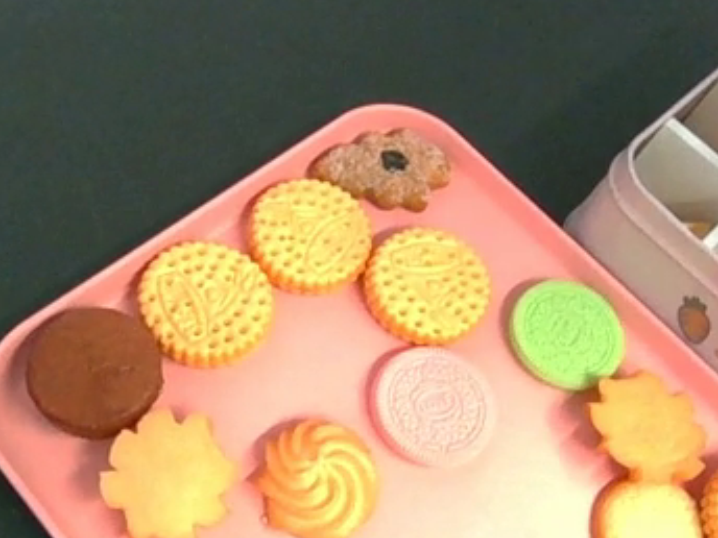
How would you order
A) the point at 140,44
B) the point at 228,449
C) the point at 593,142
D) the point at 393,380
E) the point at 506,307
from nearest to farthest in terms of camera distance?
the point at 228,449 → the point at 393,380 → the point at 506,307 → the point at 140,44 → the point at 593,142

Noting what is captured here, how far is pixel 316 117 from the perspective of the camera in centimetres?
38.4

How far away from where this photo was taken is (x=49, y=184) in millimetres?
340

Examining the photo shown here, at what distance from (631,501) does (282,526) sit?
0.12 meters

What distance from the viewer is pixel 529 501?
12.57 inches

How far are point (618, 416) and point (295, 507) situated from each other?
12.1 cm

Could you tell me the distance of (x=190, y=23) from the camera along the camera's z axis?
0.39m

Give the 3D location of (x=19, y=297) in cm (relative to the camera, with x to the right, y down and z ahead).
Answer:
(-12.1, 1.0, 31.6)

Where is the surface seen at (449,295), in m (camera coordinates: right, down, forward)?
(0.033, 0.010, 0.341)

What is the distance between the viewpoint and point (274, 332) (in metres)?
0.33

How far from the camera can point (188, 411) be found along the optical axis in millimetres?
306

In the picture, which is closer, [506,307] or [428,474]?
[428,474]

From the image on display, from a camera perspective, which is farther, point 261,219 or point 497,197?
point 497,197

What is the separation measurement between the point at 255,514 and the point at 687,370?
172mm

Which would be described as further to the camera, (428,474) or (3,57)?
(3,57)

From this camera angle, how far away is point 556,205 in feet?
1.28

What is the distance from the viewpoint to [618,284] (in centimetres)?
36.0

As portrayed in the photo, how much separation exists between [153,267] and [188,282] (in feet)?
0.04

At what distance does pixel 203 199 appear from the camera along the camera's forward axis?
1.157 feet

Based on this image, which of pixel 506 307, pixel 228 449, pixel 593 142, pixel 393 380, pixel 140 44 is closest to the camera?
pixel 228 449

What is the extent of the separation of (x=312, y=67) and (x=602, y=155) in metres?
0.13

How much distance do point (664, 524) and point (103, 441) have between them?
7.51 inches

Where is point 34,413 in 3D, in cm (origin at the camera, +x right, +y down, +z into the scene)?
(-10.7, 4.8, 29.1)
